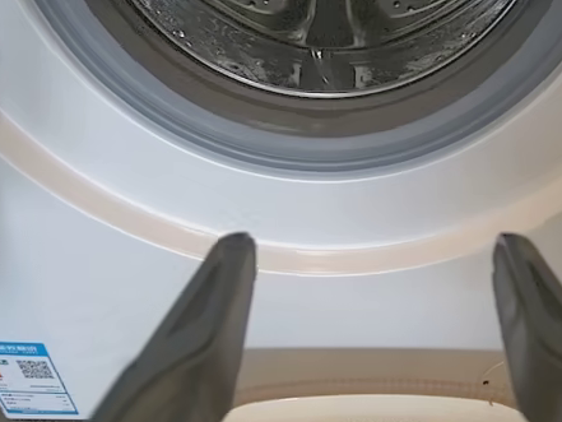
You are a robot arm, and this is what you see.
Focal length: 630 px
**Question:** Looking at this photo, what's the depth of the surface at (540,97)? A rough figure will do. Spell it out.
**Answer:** Three hundred sixty-seven millimetres

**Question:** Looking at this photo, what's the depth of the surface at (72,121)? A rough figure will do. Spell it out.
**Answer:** Four hundred sixteen millimetres

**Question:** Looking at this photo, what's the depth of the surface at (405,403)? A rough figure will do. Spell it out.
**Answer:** Four hundred ninety-one millimetres

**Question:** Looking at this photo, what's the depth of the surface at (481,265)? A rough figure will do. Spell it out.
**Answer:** Four hundred forty-one millimetres

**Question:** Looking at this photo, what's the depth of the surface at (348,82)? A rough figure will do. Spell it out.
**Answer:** Four hundred twenty millimetres

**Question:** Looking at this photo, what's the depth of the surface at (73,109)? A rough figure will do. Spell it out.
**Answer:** Four hundred ten millimetres

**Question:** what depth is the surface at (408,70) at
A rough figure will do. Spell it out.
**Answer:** Four hundred millimetres

